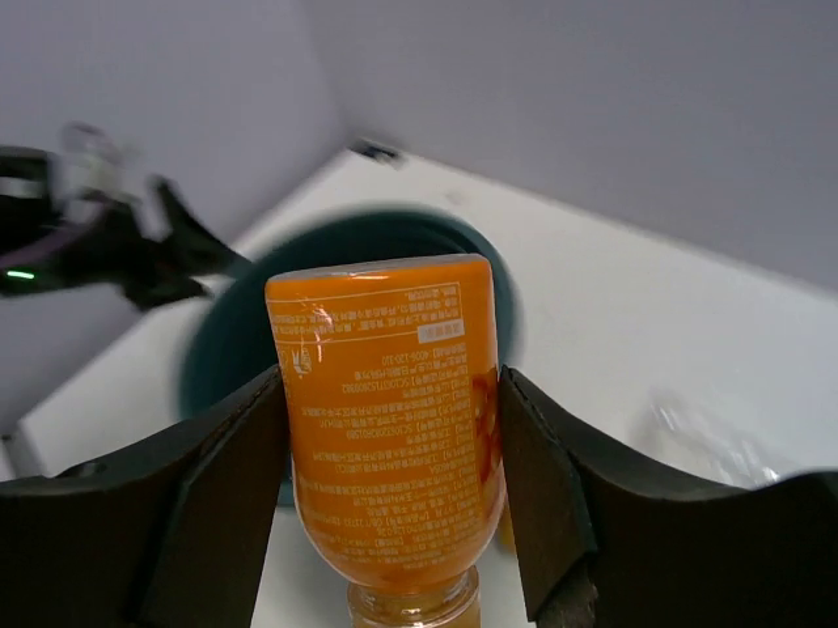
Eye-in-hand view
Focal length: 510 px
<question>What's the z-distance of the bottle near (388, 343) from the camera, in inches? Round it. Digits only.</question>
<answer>5</answer>
